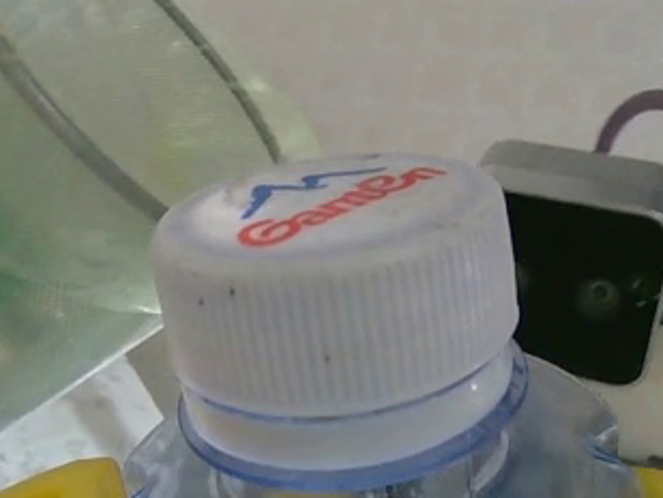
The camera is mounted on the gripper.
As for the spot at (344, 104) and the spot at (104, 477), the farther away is the spot at (344, 104).
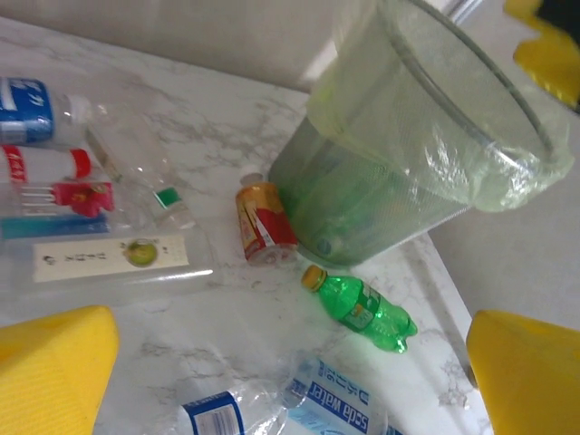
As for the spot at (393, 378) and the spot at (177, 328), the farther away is the spot at (393, 378).
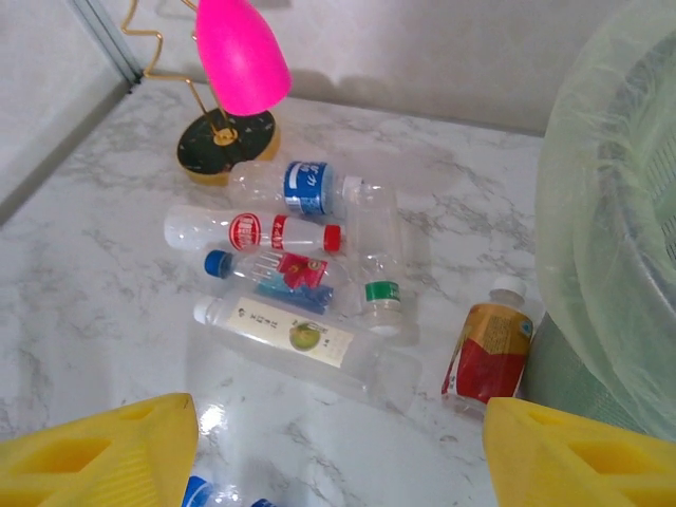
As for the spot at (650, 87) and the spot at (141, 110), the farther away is the spot at (141, 110).
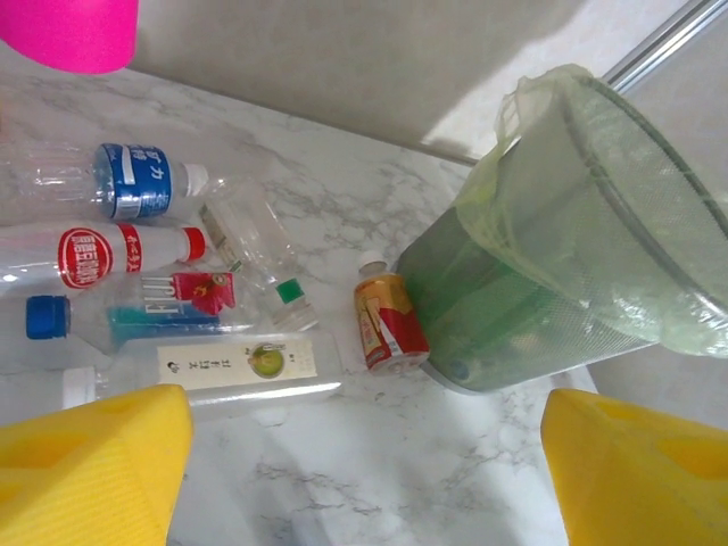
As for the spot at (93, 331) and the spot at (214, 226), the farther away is the spot at (214, 226).
